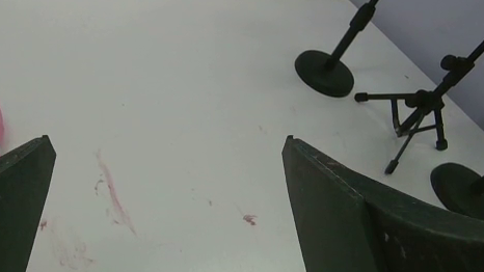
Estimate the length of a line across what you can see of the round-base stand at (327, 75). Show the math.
Actual span ≈ 10.6 cm
Endpoints: (297, 57), (350, 90)
Span in pixels = sqrt((350 - 297)^2 + (90 - 57)^2) = 62 px
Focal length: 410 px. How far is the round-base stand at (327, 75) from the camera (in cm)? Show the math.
Depth = focal length * actual span / span in pixels = 410 * 10.6 / 62 = 70.1 cm
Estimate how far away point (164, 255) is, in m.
0.413
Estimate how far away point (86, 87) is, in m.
0.543
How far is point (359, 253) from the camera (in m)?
0.087
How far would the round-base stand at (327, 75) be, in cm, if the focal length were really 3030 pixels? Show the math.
Depth = focal length * actual span / span in pixels = 3030 * 10.6 / 62 = 518.0 cm
